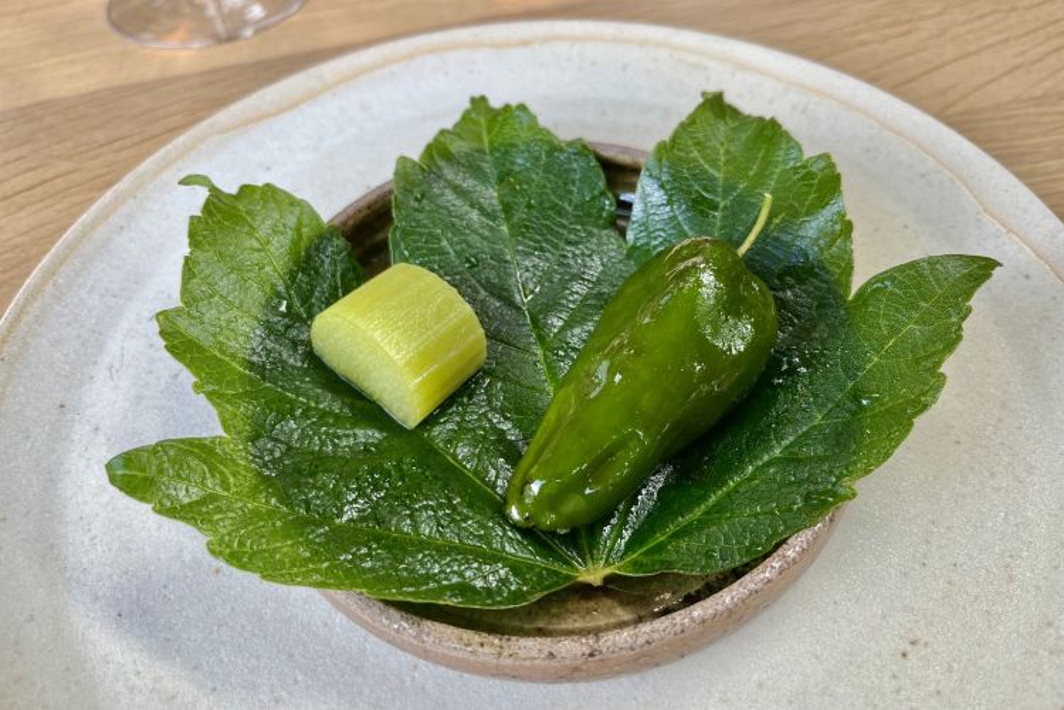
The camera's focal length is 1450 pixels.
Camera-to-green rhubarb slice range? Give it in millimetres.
255 mm, roughly.

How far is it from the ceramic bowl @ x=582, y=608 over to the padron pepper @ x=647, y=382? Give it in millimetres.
About 43 mm, straight-line.

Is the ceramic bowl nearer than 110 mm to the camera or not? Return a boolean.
False

